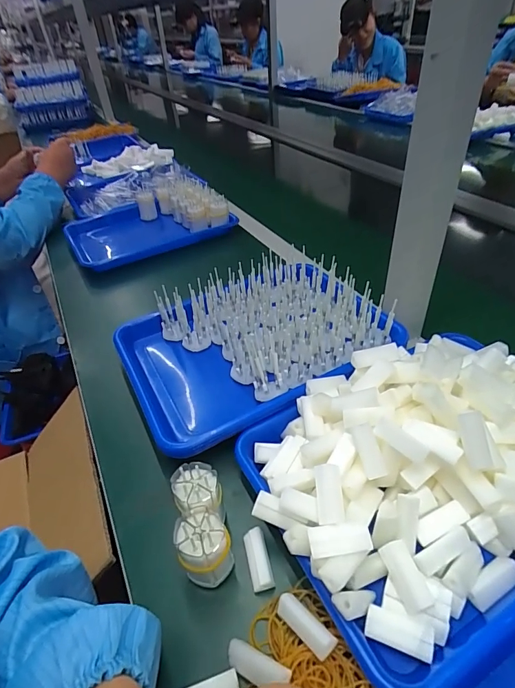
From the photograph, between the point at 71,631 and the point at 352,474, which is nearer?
the point at 71,631

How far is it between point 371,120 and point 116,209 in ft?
4.022

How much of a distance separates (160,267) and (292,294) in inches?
11.42

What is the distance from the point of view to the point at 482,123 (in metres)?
1.259

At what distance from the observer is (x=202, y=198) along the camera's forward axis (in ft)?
2.735

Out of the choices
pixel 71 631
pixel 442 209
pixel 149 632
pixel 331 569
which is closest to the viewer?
pixel 71 631

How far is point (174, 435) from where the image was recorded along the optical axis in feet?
1.334

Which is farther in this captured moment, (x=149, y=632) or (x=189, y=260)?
(x=189, y=260)

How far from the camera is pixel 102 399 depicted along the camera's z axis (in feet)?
2.321

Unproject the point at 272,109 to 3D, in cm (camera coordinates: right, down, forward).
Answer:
(9.3, -140.4, 235.4)

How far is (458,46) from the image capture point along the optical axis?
1.081 ft

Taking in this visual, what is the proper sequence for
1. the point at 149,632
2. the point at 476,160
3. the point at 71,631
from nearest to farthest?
the point at 71,631 → the point at 149,632 → the point at 476,160

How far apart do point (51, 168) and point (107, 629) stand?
1.208 metres

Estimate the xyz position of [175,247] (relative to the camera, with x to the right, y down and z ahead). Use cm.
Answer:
(-17.0, -20.0, 81.2)

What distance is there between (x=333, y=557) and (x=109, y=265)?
64.7 cm

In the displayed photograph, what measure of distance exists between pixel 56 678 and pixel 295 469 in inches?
8.36

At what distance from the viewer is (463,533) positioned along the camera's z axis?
0.312 meters

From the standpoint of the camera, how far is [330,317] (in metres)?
0.542

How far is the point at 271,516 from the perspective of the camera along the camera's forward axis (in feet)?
1.069

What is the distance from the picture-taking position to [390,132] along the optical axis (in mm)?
1661

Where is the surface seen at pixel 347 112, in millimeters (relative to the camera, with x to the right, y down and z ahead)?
(410, -1054, 1794)

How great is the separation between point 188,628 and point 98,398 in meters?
0.473
